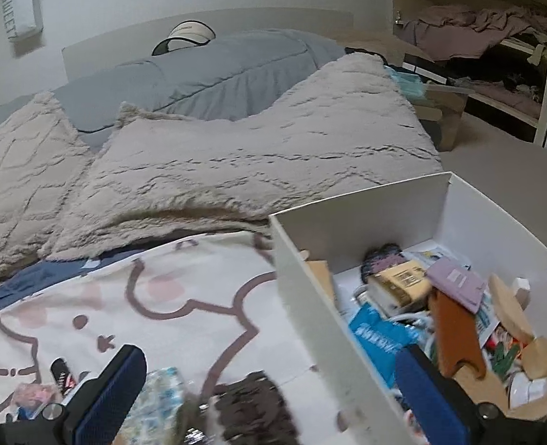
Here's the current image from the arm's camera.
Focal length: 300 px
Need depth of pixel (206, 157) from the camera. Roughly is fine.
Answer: 0.48 m
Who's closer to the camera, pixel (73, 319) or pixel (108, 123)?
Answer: pixel (73, 319)
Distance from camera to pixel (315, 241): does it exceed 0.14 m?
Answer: yes
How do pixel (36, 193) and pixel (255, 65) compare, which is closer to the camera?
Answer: pixel (36, 193)
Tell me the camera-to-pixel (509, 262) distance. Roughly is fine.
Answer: 0.28 m
